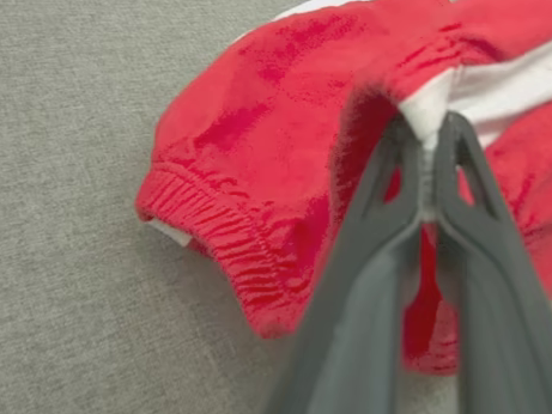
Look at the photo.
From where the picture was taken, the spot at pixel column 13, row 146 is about 9.3 inches away.
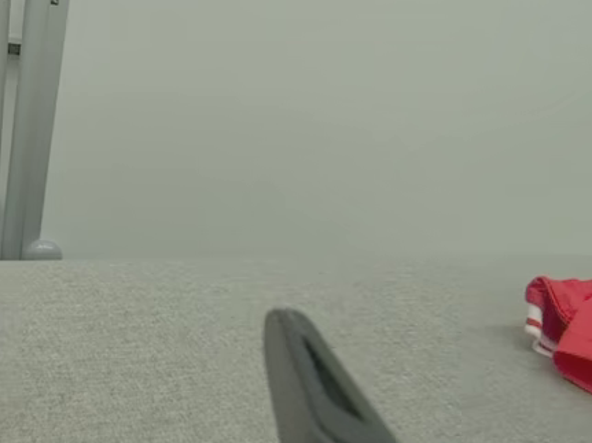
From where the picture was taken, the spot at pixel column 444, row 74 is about 33.3 inches away.
